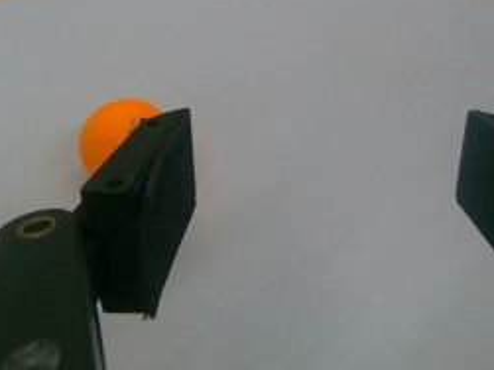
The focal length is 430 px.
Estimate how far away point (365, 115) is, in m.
0.249
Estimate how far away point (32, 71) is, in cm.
22.9
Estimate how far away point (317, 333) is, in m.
0.168
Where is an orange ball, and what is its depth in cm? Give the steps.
Pixel: (113, 130)
Edge pixels: (79, 154), (140, 101)
Size in pixels = √((140 − 79)² + (154 − 101)²) = 81 px
Real size ≈ 3.2 cm
Distance from the camera = focal length × real size ÷ size in pixels = 430 × 3.2 ÷ 81 = 17.0 cm
